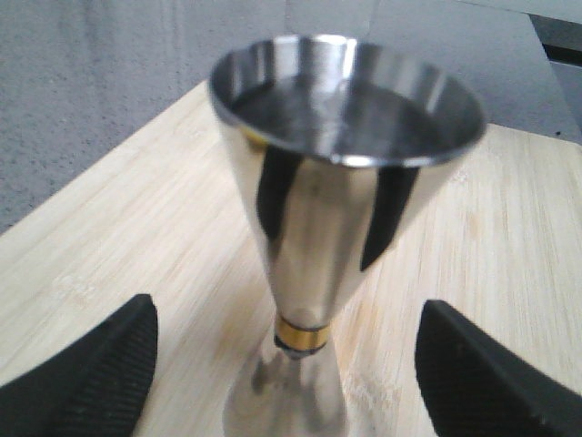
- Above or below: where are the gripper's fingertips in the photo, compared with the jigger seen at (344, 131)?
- Below
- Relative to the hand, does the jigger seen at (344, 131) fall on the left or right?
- Right
